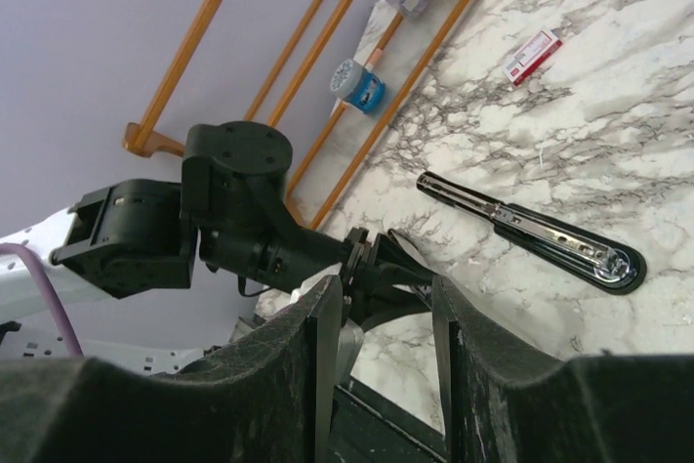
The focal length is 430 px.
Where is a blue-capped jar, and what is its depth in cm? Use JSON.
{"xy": [356, 86], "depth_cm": 67.9}
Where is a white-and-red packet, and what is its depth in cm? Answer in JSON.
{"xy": [540, 47], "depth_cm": 49.5}
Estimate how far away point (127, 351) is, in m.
0.46
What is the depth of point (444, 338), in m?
0.10
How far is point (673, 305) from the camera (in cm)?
31.3
